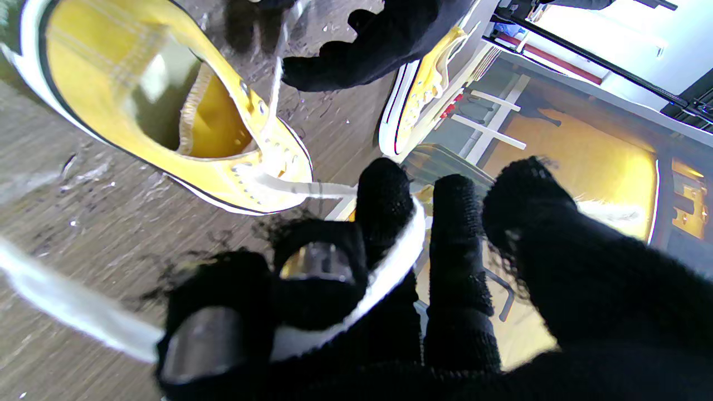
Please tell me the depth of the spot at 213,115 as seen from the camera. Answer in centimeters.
16.9 centimeters
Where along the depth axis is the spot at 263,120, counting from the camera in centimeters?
17.5 centimeters
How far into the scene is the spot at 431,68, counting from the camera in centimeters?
47.1 centimeters
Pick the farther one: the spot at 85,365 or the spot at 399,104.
the spot at 399,104
